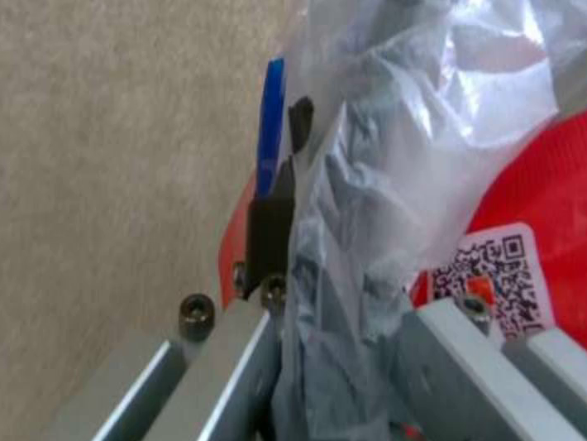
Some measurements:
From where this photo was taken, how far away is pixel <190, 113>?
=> 477 mm
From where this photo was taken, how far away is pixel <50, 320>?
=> 351 mm
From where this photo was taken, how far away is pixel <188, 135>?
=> 469 mm
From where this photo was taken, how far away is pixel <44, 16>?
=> 416 mm
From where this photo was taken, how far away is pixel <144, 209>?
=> 420 mm
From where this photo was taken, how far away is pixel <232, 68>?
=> 527 mm
